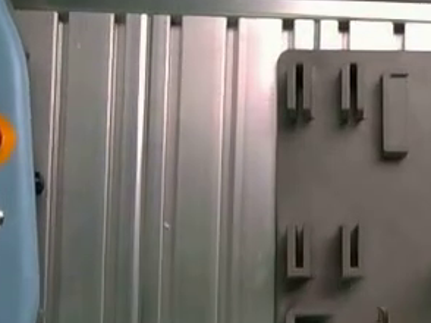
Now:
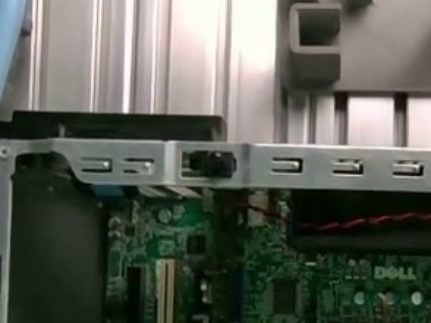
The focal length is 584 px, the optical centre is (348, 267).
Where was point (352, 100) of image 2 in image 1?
out of view
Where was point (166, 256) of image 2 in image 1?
out of view
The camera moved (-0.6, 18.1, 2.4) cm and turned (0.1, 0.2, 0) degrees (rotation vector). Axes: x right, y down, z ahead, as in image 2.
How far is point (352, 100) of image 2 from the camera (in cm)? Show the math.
Match in image 1: out of view, so can't triangulate
Depth by eye ≈ 38.3 cm
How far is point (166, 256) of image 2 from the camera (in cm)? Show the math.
Match in image 1: out of view, so can't triangulate
Depth by eye ≈ 36.2 cm
